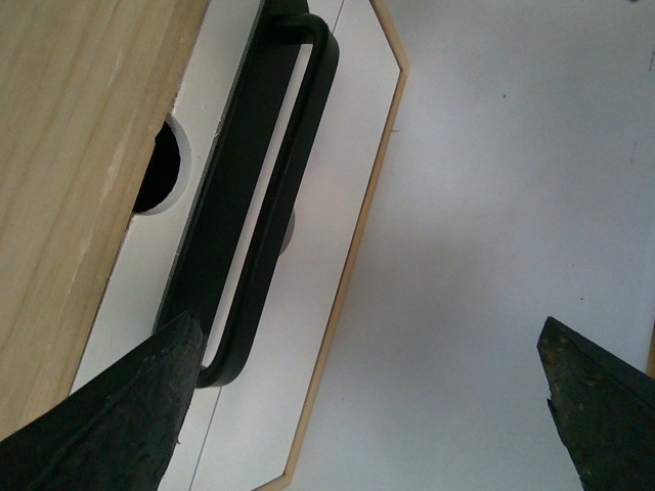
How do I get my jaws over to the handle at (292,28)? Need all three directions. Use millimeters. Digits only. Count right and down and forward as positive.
[-25, -63, +118]
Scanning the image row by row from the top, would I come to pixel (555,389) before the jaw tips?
no
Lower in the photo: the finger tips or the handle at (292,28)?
the finger tips
